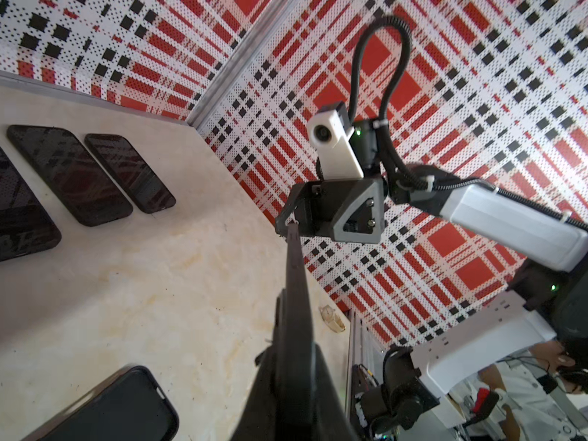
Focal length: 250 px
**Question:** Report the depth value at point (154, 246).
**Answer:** I'd estimate 36.2 cm.

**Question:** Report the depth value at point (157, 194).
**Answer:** I'd estimate 42.2 cm.

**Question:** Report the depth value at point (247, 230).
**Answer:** I'd estimate 59.7 cm.

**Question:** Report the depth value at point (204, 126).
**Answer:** I'd estimate 77.3 cm.

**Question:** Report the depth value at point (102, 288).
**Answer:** I'd estimate 27.5 cm.

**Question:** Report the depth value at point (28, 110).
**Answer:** I'd estimate 34.0 cm.

